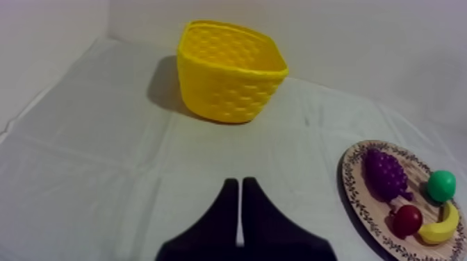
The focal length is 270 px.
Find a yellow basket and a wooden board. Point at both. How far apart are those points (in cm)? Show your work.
Yellow basket: at (232, 89), depth ≈ 41.8 cm
Wooden board: at (409, 249), depth ≈ 32.7 cm
Gap across the image ≈ 37.6 cm
Depth gap = 41.8 - 32.7 = 9.1 cm
Total distance = √(gap across the image² + depth gap²) = √(37.6² + 9.1²) = 38.7 cm
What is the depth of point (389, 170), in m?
0.40
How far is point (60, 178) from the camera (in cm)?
30.2
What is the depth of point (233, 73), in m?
0.40
